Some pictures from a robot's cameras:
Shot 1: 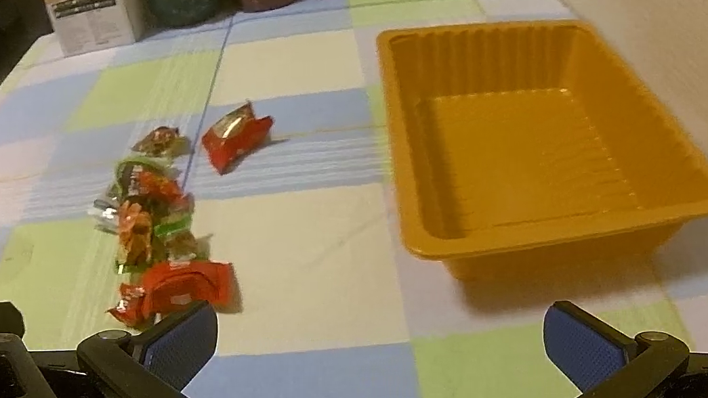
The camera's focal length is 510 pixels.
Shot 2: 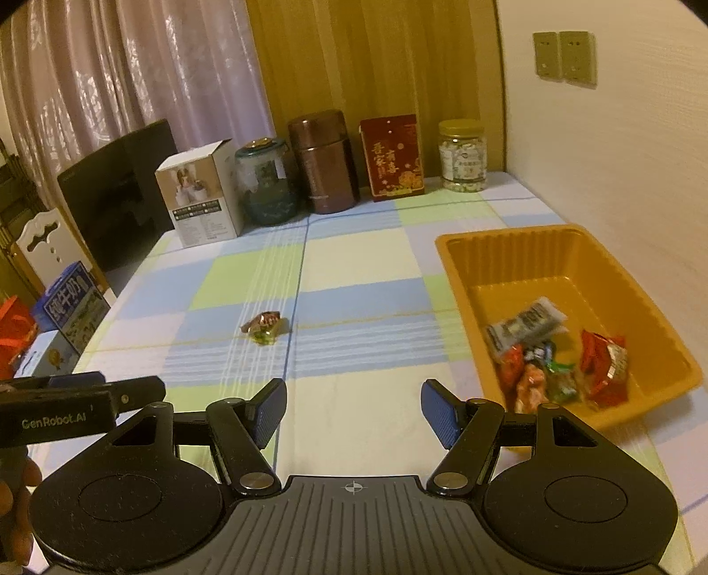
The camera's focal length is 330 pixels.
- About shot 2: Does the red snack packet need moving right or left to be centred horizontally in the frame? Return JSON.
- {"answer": "left"}
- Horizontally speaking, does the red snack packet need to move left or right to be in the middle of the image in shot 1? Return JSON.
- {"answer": "right"}
